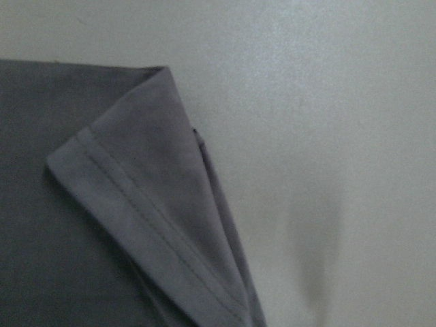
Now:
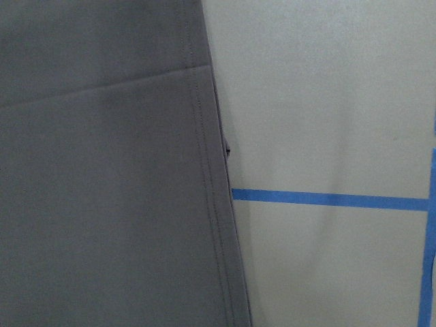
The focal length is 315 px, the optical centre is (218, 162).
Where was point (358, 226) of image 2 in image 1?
out of view
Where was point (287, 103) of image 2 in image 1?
out of view
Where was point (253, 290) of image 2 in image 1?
out of view
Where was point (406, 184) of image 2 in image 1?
out of view
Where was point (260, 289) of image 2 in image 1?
out of view
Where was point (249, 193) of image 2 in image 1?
out of view
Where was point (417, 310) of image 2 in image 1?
out of view
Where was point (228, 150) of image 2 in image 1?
out of view
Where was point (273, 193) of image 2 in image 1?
out of view
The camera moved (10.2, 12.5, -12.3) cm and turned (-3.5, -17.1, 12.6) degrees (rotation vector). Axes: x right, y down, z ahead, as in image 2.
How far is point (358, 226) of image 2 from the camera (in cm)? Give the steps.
Match in image 1: out of view, so can't triangulate
Estimated depth ≈ 26.0 cm
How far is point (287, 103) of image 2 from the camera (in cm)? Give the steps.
Match in image 1: out of view, so can't triangulate
Estimated depth ≈ 26.2 cm
